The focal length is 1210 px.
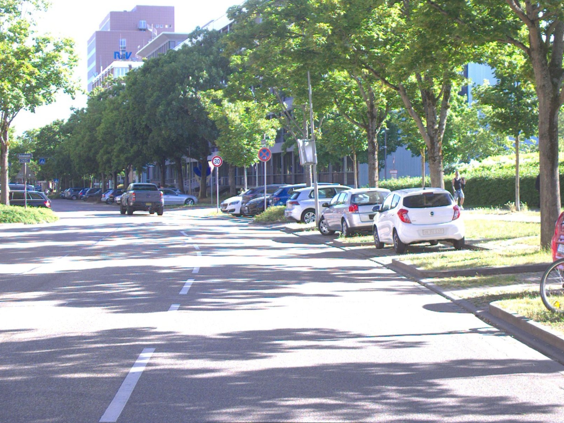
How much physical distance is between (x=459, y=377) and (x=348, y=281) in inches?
398

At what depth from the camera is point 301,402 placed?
881 cm

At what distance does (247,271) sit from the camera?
22.5 m

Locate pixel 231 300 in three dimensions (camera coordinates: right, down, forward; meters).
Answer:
(-0.69, 1.20, 16.39)

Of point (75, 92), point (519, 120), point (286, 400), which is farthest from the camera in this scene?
point (75, 92)

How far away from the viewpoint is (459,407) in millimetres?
8689

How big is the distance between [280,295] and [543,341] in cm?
575

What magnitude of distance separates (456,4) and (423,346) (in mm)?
13325

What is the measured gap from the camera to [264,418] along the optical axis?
8240mm

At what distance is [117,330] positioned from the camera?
1302 cm

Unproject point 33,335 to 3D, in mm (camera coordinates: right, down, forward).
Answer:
(-2665, 1315, 12945)

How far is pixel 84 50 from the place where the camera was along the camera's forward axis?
5604 centimetres

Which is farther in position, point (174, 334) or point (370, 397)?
point (174, 334)

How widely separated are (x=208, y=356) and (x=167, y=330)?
2074 mm

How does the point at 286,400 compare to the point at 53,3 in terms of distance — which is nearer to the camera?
the point at 286,400

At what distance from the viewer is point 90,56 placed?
55.0 m

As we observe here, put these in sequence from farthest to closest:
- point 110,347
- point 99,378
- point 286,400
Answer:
point 110,347, point 99,378, point 286,400

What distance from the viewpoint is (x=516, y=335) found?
13.1m

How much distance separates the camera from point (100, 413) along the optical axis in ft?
27.3

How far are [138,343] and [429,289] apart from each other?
7.77m

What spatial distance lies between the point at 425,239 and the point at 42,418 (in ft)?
66.0

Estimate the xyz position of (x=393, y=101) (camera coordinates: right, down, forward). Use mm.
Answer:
(3480, -3405, 37586)

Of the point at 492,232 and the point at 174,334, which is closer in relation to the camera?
the point at 174,334
